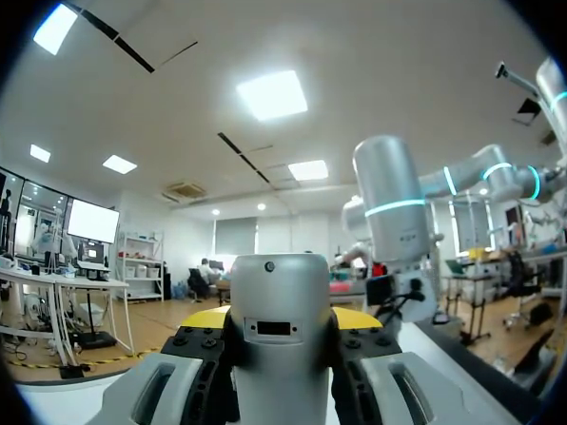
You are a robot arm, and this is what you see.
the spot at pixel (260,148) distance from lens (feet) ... 9.4
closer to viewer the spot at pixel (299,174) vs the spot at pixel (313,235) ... spot at pixel (299,174)
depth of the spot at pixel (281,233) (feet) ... 17.2
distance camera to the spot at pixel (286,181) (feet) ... 13.0
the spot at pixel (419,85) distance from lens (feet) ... 4.8
